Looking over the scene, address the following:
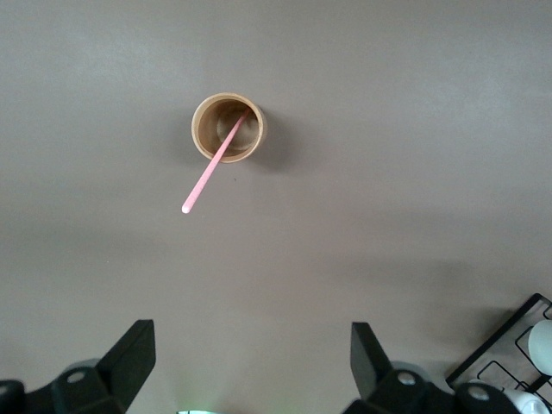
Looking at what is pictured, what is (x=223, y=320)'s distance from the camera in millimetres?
585

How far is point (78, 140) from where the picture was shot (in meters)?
0.516

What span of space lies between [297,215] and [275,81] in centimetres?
20.5

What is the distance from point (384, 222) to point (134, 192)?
15.88 inches

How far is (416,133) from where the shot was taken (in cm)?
49.9

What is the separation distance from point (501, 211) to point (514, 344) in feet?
0.786

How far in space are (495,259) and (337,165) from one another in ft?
1.006

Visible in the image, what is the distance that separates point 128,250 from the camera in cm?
55.8

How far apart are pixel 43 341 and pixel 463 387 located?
2.380ft

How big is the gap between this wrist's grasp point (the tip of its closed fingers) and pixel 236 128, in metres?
0.315

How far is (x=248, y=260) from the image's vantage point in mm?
556

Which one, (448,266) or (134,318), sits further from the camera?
(134,318)

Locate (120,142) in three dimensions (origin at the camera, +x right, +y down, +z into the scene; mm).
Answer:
(-245, -102, 515)

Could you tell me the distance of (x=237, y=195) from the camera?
530 millimetres

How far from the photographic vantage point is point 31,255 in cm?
56.5

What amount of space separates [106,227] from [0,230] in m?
0.183

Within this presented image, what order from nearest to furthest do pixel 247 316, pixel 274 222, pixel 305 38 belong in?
pixel 305 38, pixel 274 222, pixel 247 316

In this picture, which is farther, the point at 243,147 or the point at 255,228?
the point at 255,228

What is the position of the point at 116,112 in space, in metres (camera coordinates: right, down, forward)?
(-0.245, -0.146, 0.504)

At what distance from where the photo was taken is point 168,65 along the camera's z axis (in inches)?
19.13

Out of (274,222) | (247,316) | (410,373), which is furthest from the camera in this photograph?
(247,316)

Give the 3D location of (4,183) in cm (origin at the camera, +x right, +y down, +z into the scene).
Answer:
(-44.3, -4.1, 53.5)

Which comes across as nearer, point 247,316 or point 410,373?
point 410,373

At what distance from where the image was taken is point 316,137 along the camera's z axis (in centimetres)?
50.5

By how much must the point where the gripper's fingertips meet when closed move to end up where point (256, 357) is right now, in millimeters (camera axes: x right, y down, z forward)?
(-28, 210, 437)

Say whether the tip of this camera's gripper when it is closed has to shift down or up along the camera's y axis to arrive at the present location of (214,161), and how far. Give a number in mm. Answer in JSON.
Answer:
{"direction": "up", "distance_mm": 112}

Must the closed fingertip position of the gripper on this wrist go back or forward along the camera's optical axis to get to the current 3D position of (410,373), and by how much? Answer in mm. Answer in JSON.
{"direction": "back", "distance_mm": 59}
